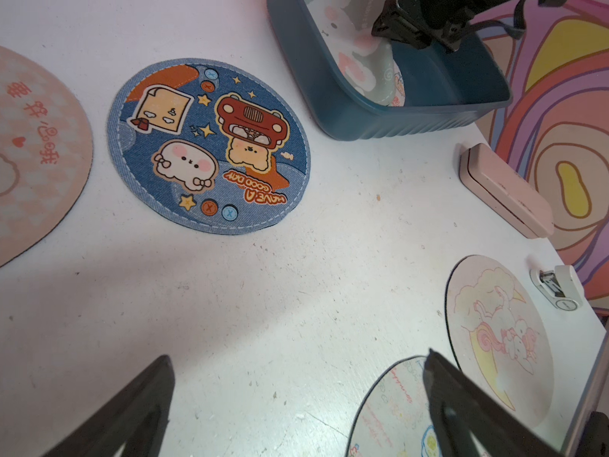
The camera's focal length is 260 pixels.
Prompt: How much farther from the camera is the spot at (105, 128) than the spot at (85, 346)?
Response: About 47 mm.

Prompt: Could you estimate how far the spot at (424, 225) is from the camera?
Response: About 324 mm.

Prompt: How far away from the viewer does the spot at (597, 27) sit?
Response: About 377 mm.

Prompt: From this vantage point, how far off is the spot at (142, 341)?
Response: About 166 mm.

Prompt: Tell me how far into the scene the spot at (234, 432) sits, measured from the camera.
Response: About 172 mm.

